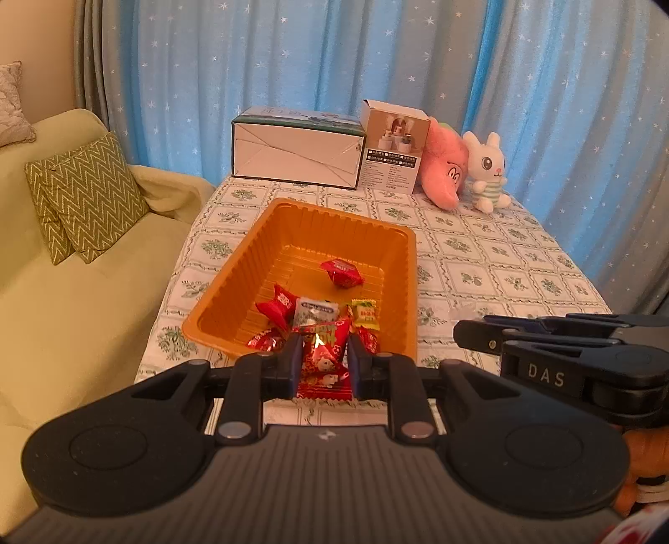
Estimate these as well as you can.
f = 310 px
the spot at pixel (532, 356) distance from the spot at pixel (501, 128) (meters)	0.86
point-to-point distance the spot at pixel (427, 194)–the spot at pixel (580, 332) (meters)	0.56
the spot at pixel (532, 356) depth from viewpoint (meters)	0.12
